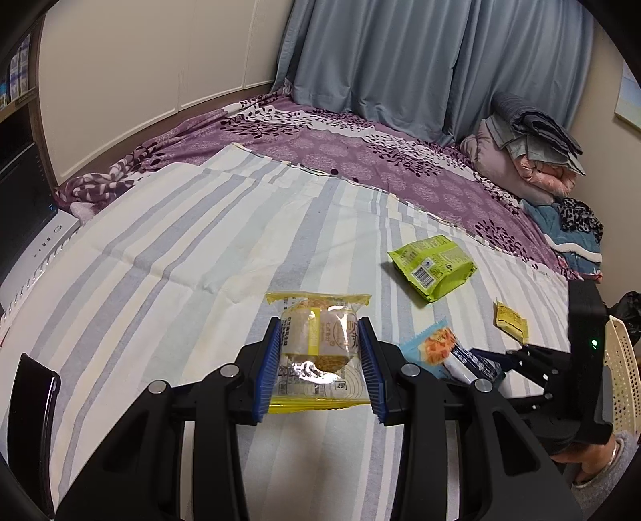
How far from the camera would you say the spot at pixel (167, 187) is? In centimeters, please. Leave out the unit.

35.0

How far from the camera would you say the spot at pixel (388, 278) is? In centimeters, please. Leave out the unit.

29.6

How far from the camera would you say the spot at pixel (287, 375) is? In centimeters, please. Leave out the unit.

10.6

